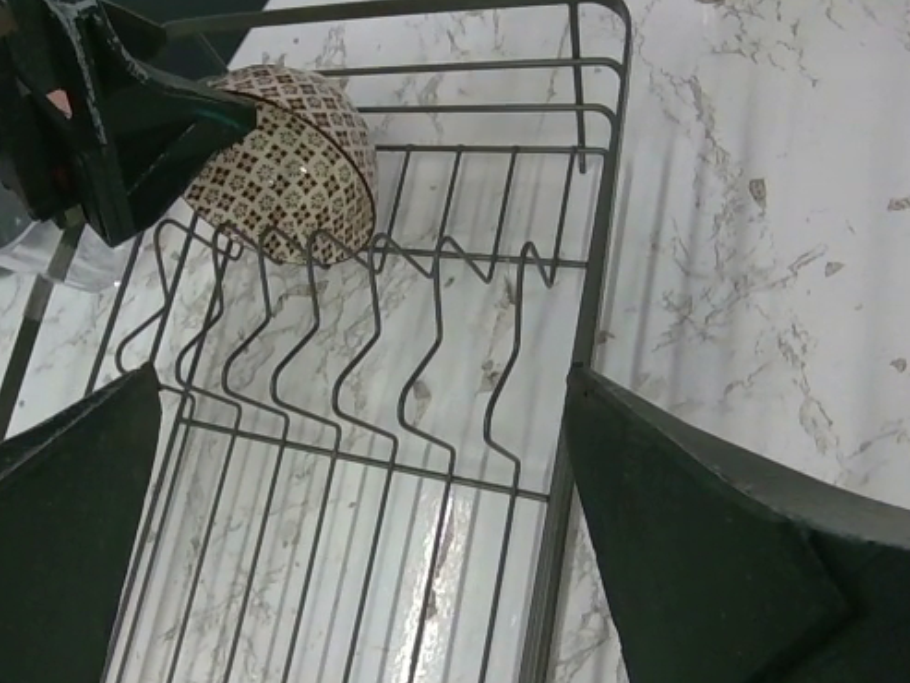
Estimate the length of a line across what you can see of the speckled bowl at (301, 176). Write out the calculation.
Physical size: about 9.5 cm
Edges: (268, 255), (313, 74)
Size in the image = sqrt((313 - 268)^2 + (255 - 74)^2) = 187 px
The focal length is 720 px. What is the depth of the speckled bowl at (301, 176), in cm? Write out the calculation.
Depth = focal length * physical size / size in the image = 720 * 9.5 / 187 = 36.6 cm
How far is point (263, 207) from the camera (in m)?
0.36
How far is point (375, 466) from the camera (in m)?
0.37
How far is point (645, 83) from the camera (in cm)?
38.0
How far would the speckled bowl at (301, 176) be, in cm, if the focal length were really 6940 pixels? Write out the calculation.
Depth = focal length * physical size / size in the image = 6940 * 9.5 / 187 = 352.6 cm
